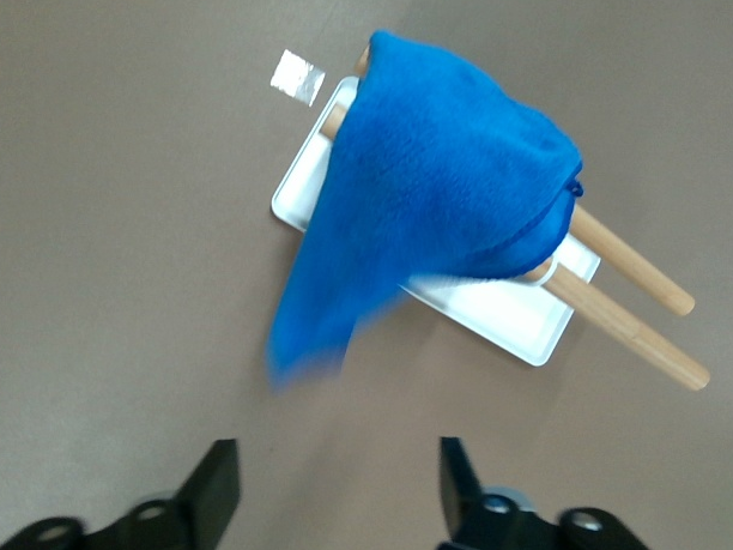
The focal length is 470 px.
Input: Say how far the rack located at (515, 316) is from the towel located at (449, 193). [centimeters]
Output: 19.5 centimeters or so.
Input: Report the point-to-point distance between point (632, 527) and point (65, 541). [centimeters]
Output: They're about 45.0 centimeters apart.
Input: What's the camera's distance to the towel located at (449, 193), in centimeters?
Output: Roughly 18.3 centimeters from the viewpoint.
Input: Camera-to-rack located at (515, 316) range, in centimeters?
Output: About 34.9 centimeters from the camera.
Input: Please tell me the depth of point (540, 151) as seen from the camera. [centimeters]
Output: Point (540, 151) sits about 20.6 centimeters away.
